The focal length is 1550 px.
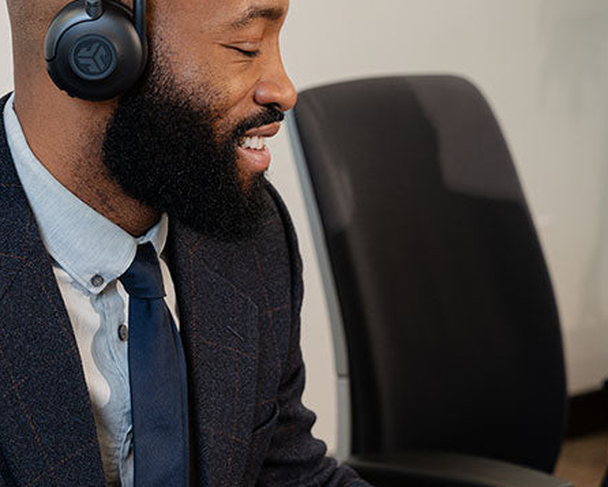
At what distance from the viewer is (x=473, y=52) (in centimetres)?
334

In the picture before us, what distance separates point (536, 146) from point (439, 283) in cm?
177

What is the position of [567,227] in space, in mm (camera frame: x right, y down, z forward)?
(622, -38, 3651)

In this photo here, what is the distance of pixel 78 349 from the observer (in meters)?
1.16

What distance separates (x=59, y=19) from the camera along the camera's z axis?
1126 millimetres

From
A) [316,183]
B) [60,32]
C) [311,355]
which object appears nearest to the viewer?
[60,32]

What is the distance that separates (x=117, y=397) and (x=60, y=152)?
0.20 meters

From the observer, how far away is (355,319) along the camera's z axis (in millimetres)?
1736

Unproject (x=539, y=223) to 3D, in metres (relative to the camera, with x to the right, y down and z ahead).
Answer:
(0.53, -0.05, 3.52)

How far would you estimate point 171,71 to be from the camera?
3.91ft

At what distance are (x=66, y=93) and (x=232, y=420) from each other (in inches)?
11.7

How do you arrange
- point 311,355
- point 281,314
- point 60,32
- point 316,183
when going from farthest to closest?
point 311,355
point 316,183
point 281,314
point 60,32

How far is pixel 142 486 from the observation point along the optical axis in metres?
1.20

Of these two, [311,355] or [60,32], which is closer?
[60,32]

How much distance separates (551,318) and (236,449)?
2.44 feet

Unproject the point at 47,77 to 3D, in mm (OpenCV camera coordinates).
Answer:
(-199, -129, 1204)

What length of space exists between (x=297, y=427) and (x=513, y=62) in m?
2.18

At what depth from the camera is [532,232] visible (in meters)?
1.92

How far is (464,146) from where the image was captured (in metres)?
1.88

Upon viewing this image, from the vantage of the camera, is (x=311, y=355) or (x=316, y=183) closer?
(x=316, y=183)

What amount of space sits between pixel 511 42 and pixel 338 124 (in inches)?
68.5

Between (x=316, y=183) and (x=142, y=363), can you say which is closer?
(x=142, y=363)

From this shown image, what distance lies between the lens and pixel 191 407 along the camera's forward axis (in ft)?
4.09
